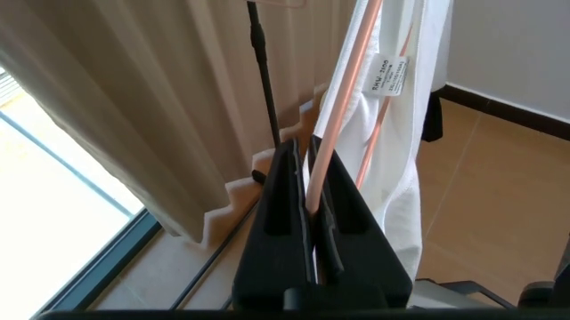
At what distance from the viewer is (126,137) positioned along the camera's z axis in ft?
2.417

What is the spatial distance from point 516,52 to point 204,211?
1.415 m

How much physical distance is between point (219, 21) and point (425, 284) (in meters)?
0.971

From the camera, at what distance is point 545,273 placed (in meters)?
1.016

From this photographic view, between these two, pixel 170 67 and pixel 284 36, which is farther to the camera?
pixel 284 36

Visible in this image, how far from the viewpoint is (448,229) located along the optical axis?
1143 millimetres

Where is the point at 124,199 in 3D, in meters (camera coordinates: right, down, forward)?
(-0.661, 0.161, 1.201)

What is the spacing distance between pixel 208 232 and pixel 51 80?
34.88 inches

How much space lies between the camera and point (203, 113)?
0.948 metres

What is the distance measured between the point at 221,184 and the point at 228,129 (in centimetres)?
27.6

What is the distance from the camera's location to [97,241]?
1196 millimetres

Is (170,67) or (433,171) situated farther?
(433,171)

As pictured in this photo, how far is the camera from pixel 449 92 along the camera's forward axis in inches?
56.24

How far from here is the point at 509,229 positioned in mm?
1112

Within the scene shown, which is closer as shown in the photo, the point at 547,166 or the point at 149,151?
the point at 149,151

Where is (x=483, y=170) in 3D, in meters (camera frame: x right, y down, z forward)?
(0.878, 0.041, 1.261)

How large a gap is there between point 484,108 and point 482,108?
0.011 m

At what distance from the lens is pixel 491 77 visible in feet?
4.096

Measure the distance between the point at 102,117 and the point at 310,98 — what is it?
0.982m

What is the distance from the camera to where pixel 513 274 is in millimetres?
1027

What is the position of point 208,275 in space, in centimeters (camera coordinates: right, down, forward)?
(-29.6, 45.7, 115.4)
